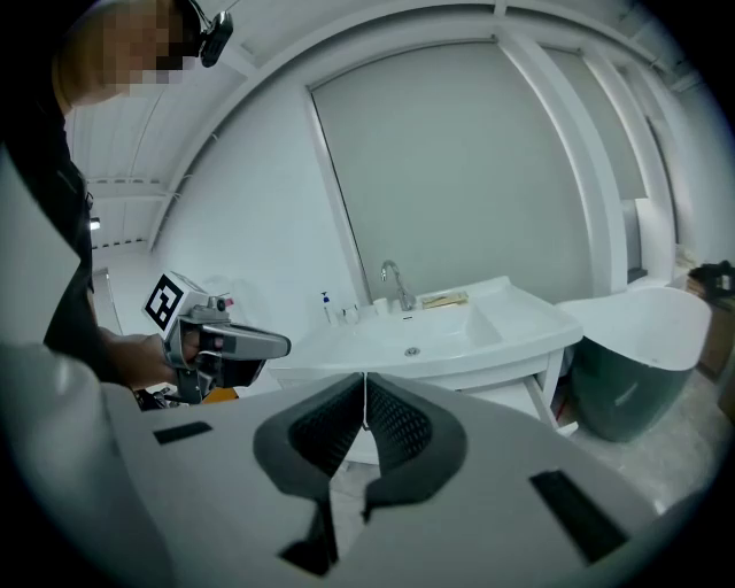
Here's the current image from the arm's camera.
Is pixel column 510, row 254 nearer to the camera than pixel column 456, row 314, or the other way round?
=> pixel column 456, row 314
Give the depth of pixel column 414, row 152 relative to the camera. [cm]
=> around 83.9 cm
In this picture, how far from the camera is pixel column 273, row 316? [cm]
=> around 120.2 cm
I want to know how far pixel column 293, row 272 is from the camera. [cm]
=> around 105.6 cm
